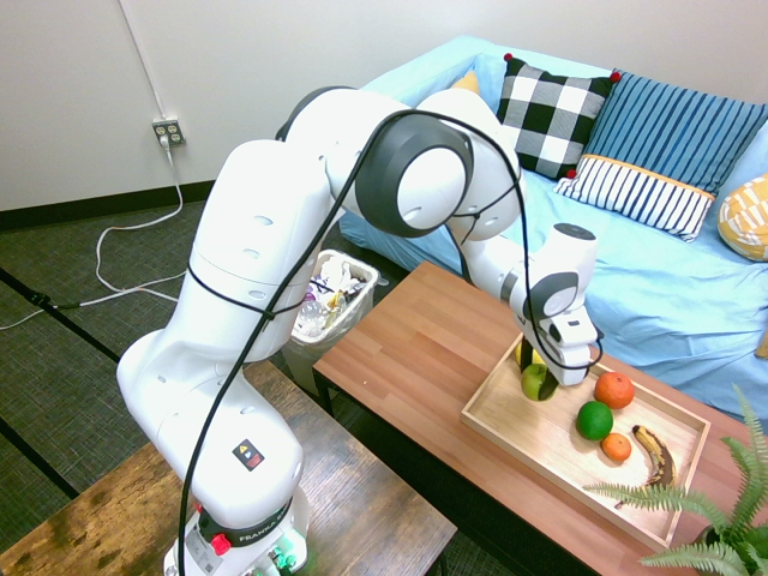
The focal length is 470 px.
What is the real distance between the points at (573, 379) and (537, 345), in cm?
10.4
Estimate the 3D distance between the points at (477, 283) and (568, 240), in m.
0.15
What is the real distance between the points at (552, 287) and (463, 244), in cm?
14.3
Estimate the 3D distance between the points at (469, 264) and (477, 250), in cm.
3.1
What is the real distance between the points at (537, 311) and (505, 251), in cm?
10.8
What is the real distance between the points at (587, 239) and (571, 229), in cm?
2.7
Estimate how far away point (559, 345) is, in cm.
76.9
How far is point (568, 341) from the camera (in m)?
0.76
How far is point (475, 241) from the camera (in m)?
0.72
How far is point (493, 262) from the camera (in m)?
0.74
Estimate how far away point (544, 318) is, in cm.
71.7
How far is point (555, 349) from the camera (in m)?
0.82
